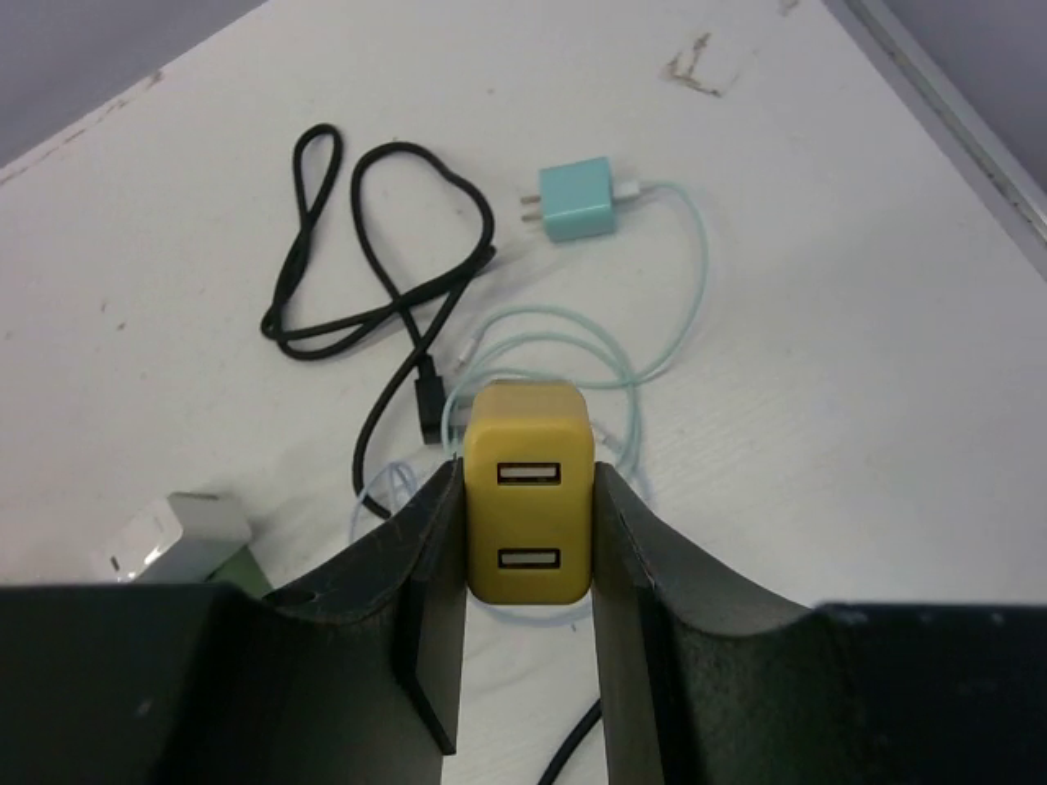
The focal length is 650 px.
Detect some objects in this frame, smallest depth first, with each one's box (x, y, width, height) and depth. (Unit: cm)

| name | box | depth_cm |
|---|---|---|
| teal usb charger | [522, 157, 118, 85] | 37.5 |
| black cable | [260, 124, 236, 370] | 42.5 |

